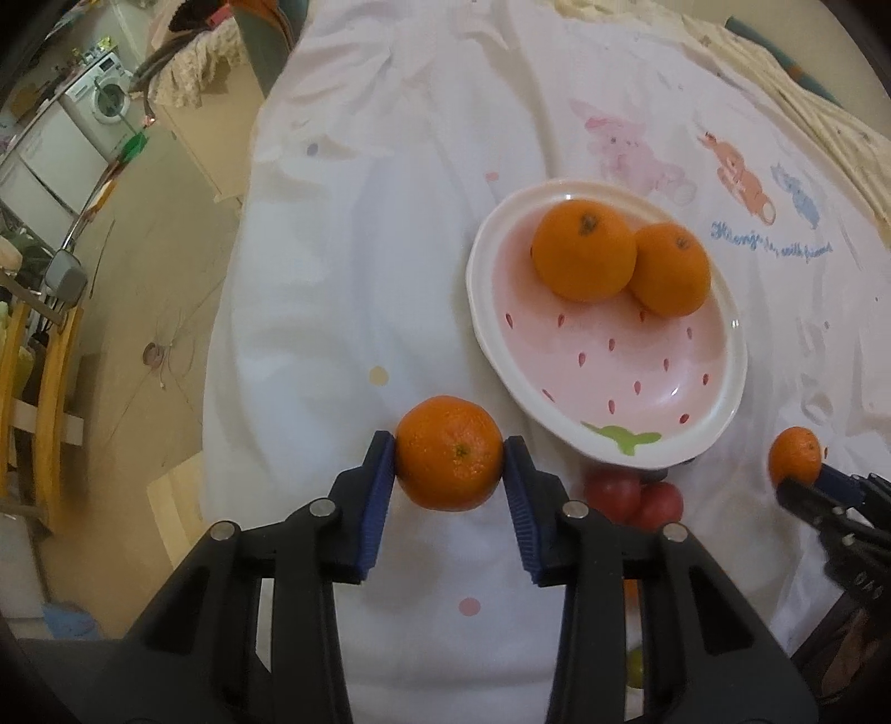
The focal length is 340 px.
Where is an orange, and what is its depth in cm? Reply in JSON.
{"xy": [450, 453], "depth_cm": 10.5}
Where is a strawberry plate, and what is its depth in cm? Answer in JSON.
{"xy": [719, 401], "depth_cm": 16.4}
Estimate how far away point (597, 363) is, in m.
0.194
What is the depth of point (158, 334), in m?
0.735
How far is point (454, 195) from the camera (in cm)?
21.5
